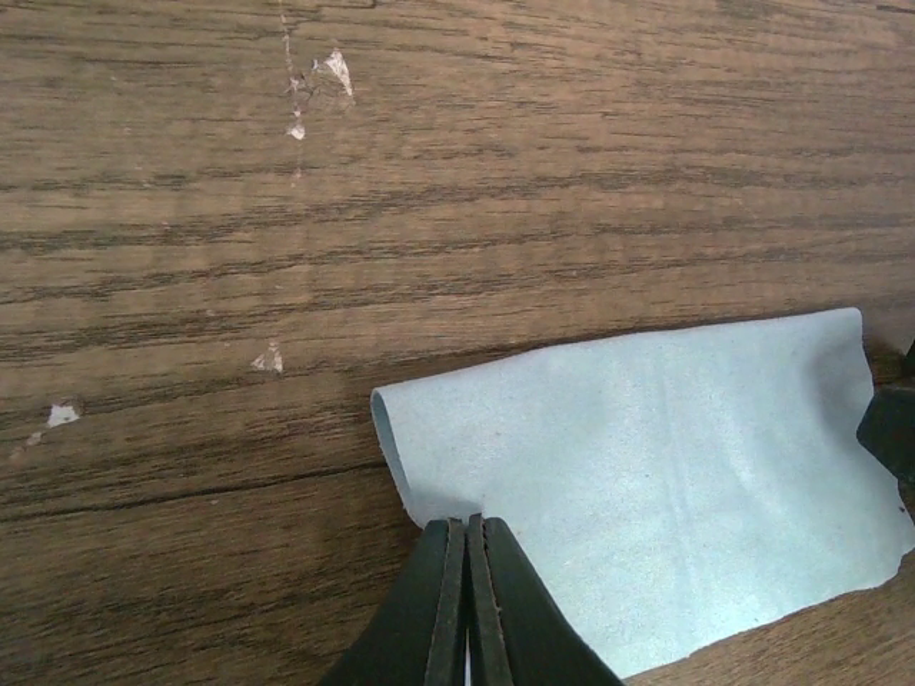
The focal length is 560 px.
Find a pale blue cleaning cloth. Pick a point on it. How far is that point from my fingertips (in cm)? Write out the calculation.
Where the fingertips would meet: at (466, 551), depth ~ 9.5 cm
Pale blue cleaning cloth: at (688, 489), depth ~ 12.1 cm
Ahead = object depth - fingertip depth = 12.1 - 9.5 = 2.6 cm
Right of the fingertips ~ 4.8 cm
Down from the fingertips ~ -0.4 cm
Straight-line distance = sqrt(ahead**2 + right**2 + down**2) = sqrt(2.6**2 + 4.8**2 + (-0.4)**2) = 5.5 cm
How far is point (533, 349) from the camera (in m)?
0.122
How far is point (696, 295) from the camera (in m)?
0.139
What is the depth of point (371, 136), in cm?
11.9
